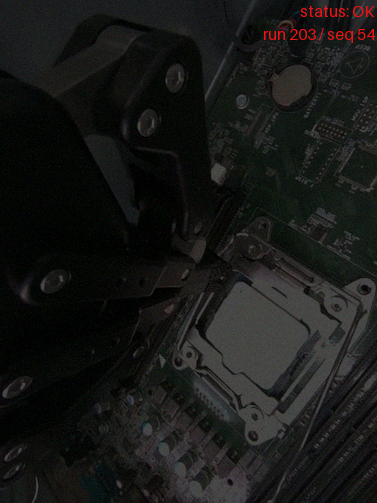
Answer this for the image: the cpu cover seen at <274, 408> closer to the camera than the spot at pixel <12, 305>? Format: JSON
{"estimate": false}
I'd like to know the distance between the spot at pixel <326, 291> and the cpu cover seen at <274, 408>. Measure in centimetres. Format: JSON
{"estimate_cm": 6.2}
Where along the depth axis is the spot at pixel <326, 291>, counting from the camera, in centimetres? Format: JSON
{"estimate_cm": 14.0}
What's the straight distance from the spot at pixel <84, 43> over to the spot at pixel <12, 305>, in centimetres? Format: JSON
{"estimate_cm": 6.3}
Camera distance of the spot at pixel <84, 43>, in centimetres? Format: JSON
{"estimate_cm": 7.4}
